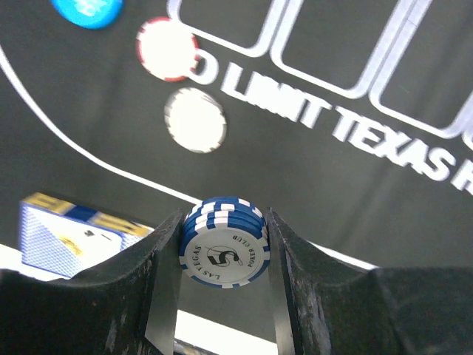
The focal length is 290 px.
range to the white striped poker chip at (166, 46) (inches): 8
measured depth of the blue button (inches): 8
